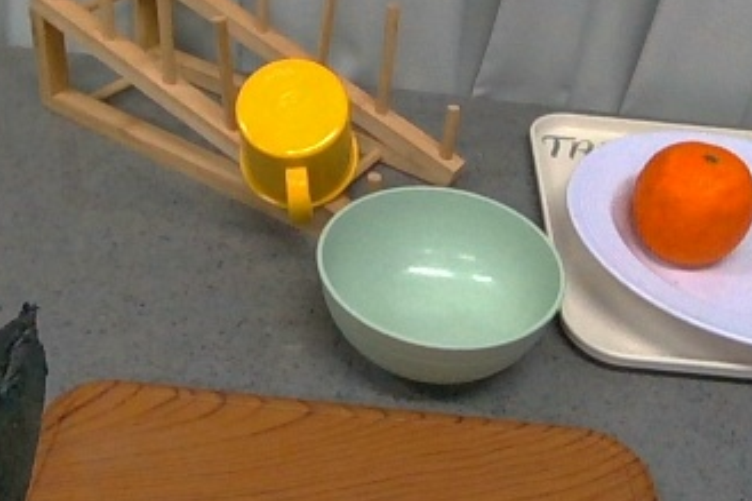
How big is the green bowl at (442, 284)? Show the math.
Physical size ≈ 13.1 cm
Edge pixels: (323, 285), (563, 285)
Size in pixels = 563 − 323 = 240 px
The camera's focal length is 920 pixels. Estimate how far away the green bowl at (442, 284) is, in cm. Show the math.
Distance from the camera = focal length × physical size ÷ size in pixels = 920 × 13.1 ÷ 240 = 50.2 cm
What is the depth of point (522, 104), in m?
0.78
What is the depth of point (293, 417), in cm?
46.2
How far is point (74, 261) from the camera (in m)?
0.57
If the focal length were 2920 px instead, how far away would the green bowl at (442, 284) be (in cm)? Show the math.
Distance from the camera = focal length × physical size ÷ size in pixels = 2920 × 13.1 ÷ 240 = 159.4 cm
